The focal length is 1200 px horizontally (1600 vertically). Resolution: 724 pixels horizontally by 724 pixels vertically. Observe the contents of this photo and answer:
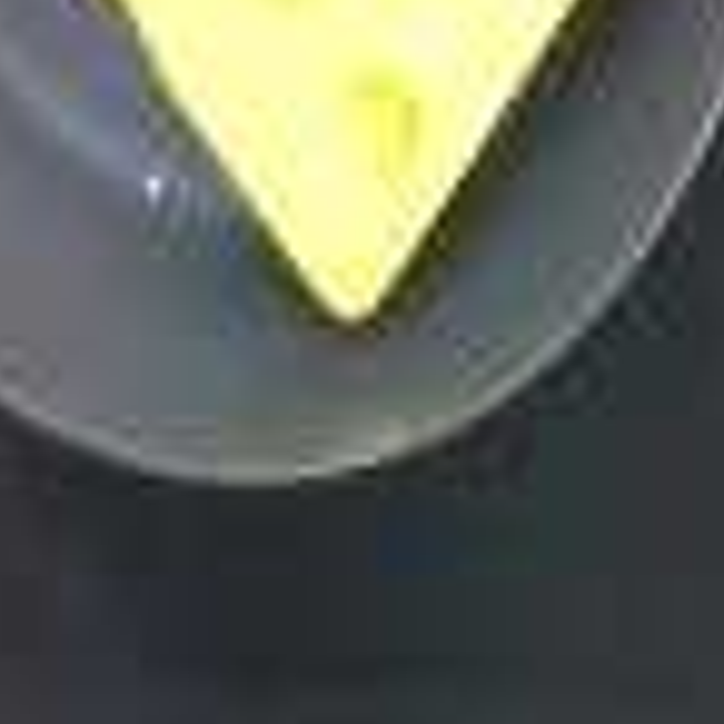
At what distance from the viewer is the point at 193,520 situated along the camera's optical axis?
194 millimetres

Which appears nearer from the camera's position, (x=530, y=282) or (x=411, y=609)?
(x=530, y=282)

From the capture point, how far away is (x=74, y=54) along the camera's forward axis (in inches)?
6.36

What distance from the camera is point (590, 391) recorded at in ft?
0.603

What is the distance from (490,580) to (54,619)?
0.234 feet

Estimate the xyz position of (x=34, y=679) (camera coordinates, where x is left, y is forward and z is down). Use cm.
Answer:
(5.4, 20.5, 3.9)

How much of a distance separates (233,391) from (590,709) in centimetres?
8.5

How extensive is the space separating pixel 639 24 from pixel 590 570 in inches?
3.04

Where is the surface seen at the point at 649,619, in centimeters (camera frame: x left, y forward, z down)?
(-4.7, 19.8, 3.1)

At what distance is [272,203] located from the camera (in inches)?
5.71

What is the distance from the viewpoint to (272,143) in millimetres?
142

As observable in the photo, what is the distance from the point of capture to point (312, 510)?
0.633 ft

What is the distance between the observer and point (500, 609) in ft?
0.651

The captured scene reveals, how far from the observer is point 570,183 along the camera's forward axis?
14.4cm

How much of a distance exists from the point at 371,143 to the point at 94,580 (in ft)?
0.279

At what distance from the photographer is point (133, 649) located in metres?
0.203

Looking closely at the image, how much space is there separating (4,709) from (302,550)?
56mm

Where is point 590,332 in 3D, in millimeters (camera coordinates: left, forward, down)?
(-34, 180, -3)

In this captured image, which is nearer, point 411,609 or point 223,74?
point 223,74

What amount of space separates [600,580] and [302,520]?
1.90 inches
